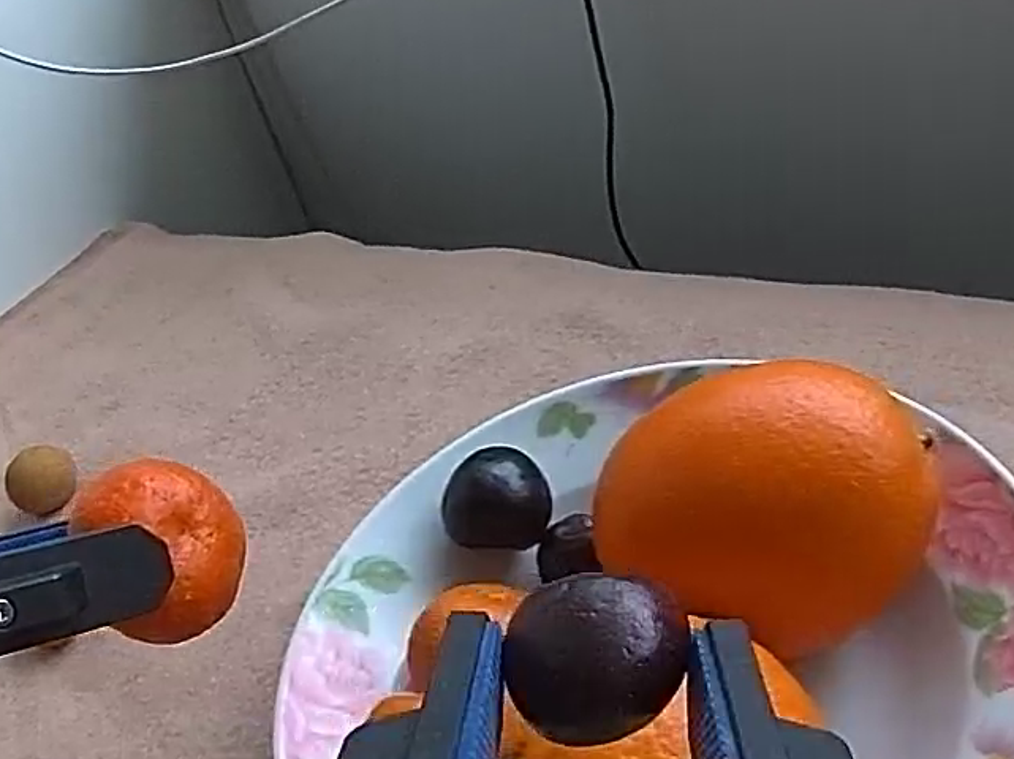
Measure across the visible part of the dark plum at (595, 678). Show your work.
Actual size ≈ 2.2 cm
Edges: (595, 574), (595, 745)
Apparent size = 745 − 574 = 171 px
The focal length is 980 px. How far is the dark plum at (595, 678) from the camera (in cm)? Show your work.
Depth = focal length × actual size / apparent size = 980 × 2.2 / 171 = 12.6 cm
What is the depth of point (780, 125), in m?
0.444
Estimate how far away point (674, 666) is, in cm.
11.9
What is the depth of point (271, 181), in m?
0.638
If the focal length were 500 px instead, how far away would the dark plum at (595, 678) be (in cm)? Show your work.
Depth = focal length × actual size / apparent size = 500 × 2.2 / 171 = 6.4 cm
